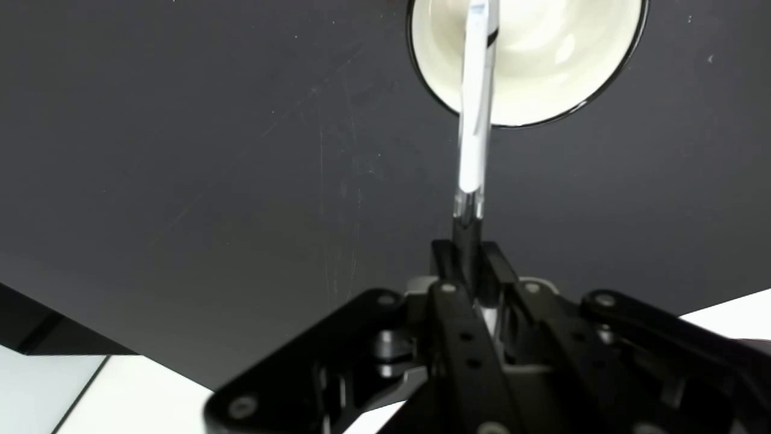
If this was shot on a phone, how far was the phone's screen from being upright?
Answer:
46 degrees
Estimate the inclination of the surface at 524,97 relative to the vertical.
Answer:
59 degrees
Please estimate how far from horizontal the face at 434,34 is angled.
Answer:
13 degrees
